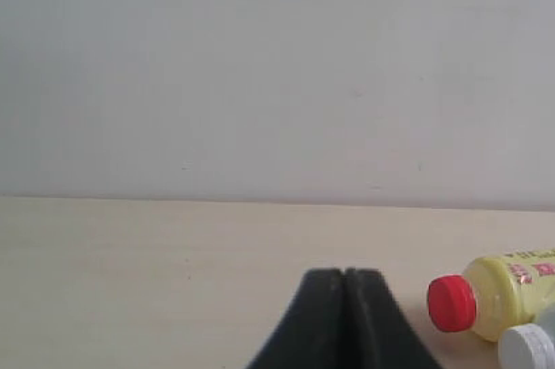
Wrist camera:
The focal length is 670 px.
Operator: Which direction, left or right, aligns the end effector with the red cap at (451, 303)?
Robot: right
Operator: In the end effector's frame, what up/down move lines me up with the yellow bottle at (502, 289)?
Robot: down 0.201 m
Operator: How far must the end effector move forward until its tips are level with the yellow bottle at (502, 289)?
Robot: 0.319 m
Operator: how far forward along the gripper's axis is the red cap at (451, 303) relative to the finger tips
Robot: 0.317 m
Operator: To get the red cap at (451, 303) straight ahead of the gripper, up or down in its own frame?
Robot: down
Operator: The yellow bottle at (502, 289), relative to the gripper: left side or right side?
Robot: right
